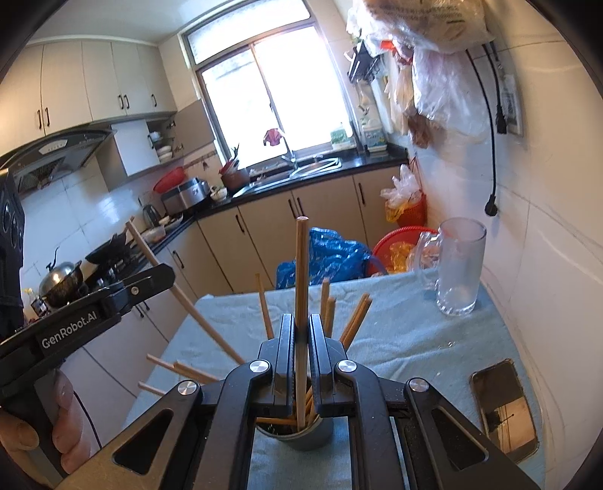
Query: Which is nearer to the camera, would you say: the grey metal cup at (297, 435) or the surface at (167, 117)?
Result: The grey metal cup at (297, 435).
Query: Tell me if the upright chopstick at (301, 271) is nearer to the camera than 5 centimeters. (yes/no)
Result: No
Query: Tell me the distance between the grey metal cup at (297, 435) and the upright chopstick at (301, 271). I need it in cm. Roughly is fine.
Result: I get 18 centimeters.
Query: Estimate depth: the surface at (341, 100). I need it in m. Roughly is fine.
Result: 1.47 meters or so.
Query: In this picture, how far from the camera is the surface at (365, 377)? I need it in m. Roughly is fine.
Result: About 0.07 meters.
